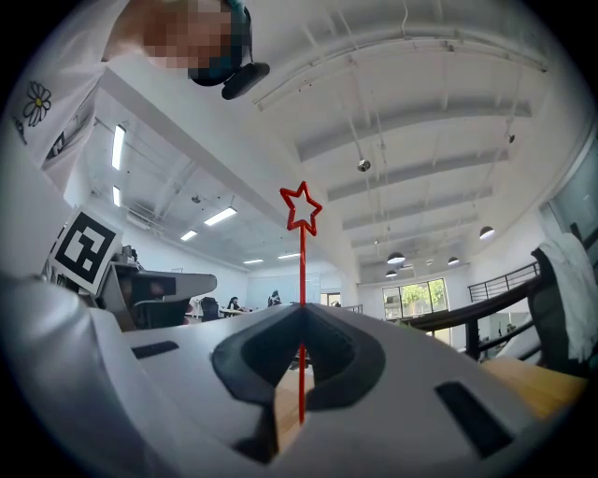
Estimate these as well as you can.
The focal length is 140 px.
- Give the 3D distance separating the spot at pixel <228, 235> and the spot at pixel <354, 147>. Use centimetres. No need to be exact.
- 558 centimetres
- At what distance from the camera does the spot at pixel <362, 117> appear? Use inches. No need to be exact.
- 67 inches
